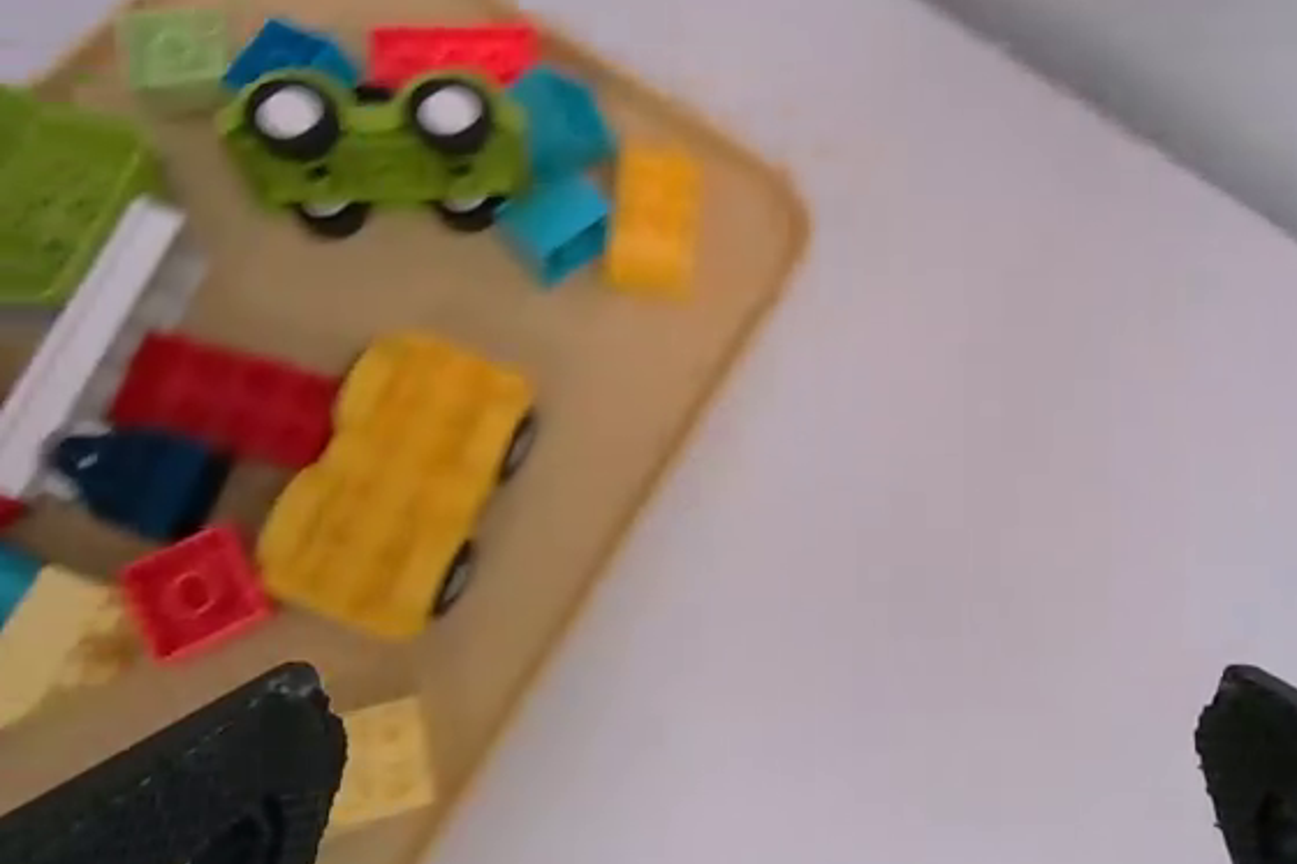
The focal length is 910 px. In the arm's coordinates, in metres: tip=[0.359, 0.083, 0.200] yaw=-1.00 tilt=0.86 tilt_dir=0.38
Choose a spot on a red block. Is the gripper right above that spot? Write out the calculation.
Red block: pixel (225, 397)
Spot straight below the gripper: (624, 740)
Offset right in the image ≈ -0.135 m
Offset up in the image ≈ 0.103 m
Image right, in the arm's axes = (cos(yaw), sin(yaw)) = (cos(-1.00), sin(-1.00)) = (0.540, -0.841)
Image up, in the arm's axes = (-sin(yaw), cos(yaw)) = (0.841, 0.540)
Move = offset right × image right + offset up × image up = -0.135 × (0.540, -0.841) + 0.103 × (0.841, 0.540) = (0.014, 0.169) m
Goal = tip + move = (0.359, 0.083) + (0.014, 0.169) = (0.373, 0.252) m
Distance to move = √(0.014² + 0.169²) = 0.170 m
Lined up (within 0.02 m)? 0.170 ≥ 0.02, so no
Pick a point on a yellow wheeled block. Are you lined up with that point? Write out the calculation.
Yellow wheeled block: pixel (394, 485)
Spot straight below the gripper: (624, 740)
Offset right in the image ≈ -0.079 m
Offset up in the image ≈ 0.077 m
Image right, in the arm's axes = (cos(yaw), sin(yaw)) = (cos(-1.00), sin(-1.00)) = (0.540, -0.841)
Image up, in the arm's axes = (-sin(yaw), cos(yaw)) = (0.841, 0.540)
Move = offset right × image right + offset up × image up = -0.079 × (0.540, -0.841) + 0.077 × (0.841, 0.540) = (0.022, 0.108) m
Goal = tip + move = (0.359, 0.083) + (0.022, 0.108) = (0.381, 0.191) m
Distance to move = √(0.022² + 0.108²) = 0.110 m
Lined up (within 0.02 m)? 0.110 ≥ 0.02, so no
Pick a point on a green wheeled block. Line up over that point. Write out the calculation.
Green wheeled block: pixel (371, 154)
Spot straight below the gripper: (624, 740)
Offset right in the image ≈ -0.097 m
Offset up in the image ≈ 0.181 m
Image right, in the arm's axes = (cos(yaw), sin(yaw)) = (cos(-1.00), sin(-1.00)) = (0.540, -0.841)
Image up, in the arm's axes = (-sin(yaw), cos(yaw)) = (0.841, 0.540)
Move = offset right × image right + offset up × image up = -0.097 × (0.540, -0.841) + 0.181 × (0.841, 0.540) = (0.100, 0.179) m
Goal = tip + move = (0.359, 0.083) + (0.100, 0.179) = (0.459, 0.262) m
Distance to move = √(0.100² + 0.179²) = 0.205 m
Lined up to begin with (within 0.02 m)? 0.205 ≥ 0.02, so no
